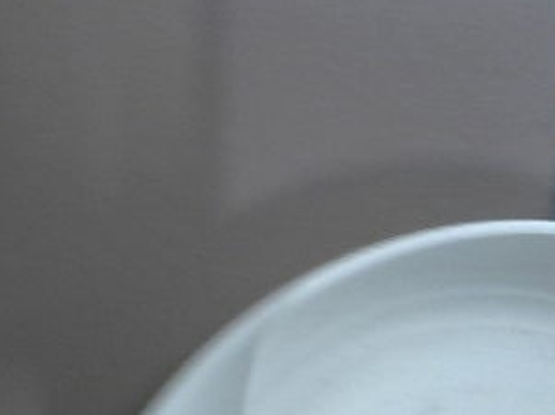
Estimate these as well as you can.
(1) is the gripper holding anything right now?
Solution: no gripper is visible in the shot, so nothing can be seen being held.
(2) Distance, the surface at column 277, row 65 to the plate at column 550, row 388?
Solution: 11.1cm
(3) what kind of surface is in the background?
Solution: a plain, smooth grey surface
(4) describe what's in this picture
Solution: a slightly blurry close-up of part of a round, pale white dish with a raised rim, against a plain grey surface with soft shadows.
